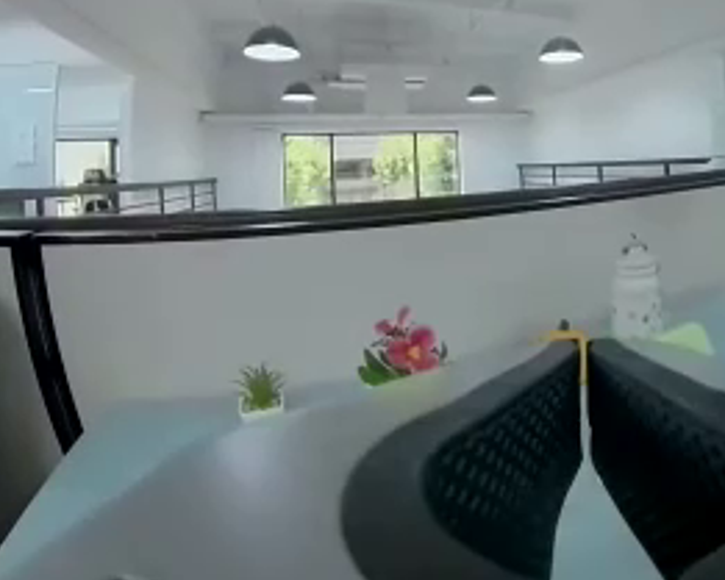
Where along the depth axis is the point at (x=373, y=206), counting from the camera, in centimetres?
71.8
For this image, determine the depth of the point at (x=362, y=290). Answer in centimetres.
68.9
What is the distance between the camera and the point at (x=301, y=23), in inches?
216.2
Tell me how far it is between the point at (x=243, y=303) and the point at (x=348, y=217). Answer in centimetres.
19.9
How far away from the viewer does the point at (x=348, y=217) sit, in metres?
0.676
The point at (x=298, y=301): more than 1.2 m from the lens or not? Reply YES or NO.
NO
